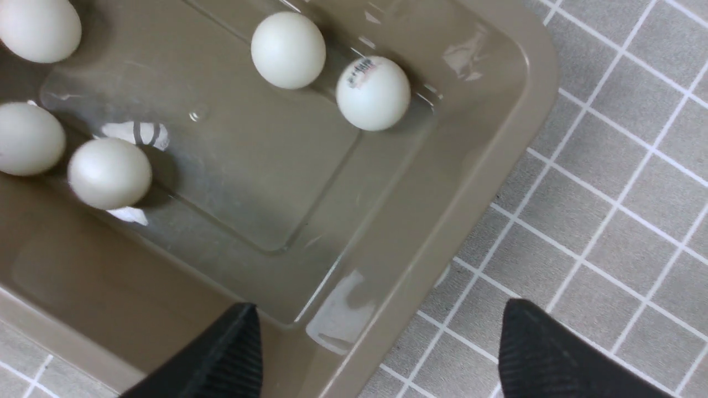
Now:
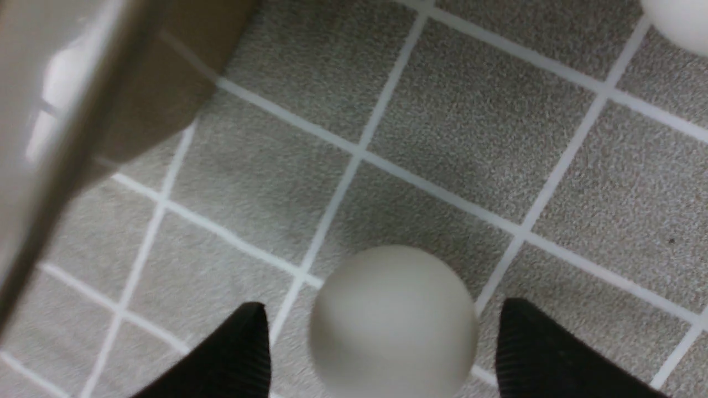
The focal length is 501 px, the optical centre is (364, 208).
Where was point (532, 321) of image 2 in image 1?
on the gripper
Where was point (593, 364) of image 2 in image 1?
on the gripper
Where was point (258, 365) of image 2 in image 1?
on the gripper
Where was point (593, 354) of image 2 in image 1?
on the gripper
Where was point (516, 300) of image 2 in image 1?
on the gripper
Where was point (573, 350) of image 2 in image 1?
on the gripper
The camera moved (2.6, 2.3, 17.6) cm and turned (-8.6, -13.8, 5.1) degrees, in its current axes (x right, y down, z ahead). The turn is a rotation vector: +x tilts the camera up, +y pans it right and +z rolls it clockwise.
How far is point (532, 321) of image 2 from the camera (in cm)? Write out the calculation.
Match in image 1: it moves with the camera, so can't triangulate
Estimated depth: about 10.0 cm
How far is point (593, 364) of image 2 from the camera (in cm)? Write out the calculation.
Match in image 1: it moves with the camera, so can't triangulate
Estimated depth: about 8.5 cm
